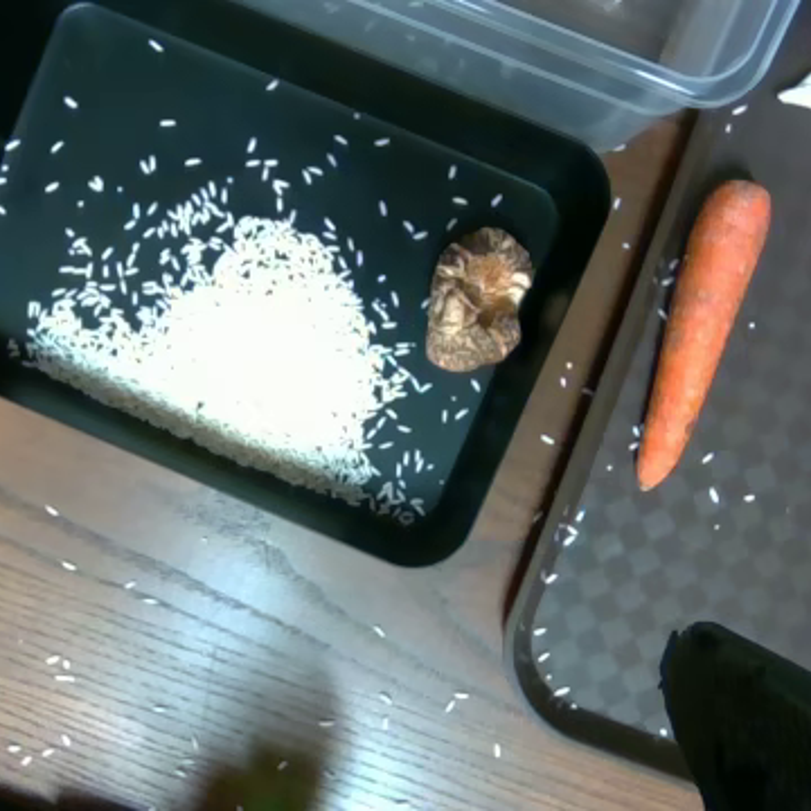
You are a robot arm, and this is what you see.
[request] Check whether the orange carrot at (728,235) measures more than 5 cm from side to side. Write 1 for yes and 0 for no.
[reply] 0
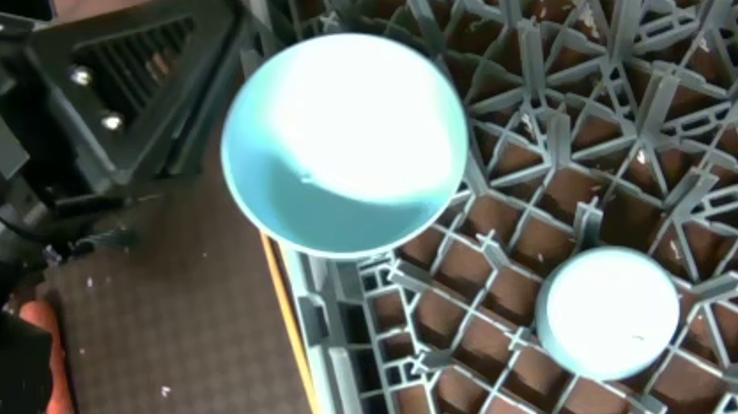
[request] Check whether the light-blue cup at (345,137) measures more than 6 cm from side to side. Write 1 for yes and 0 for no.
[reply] 1
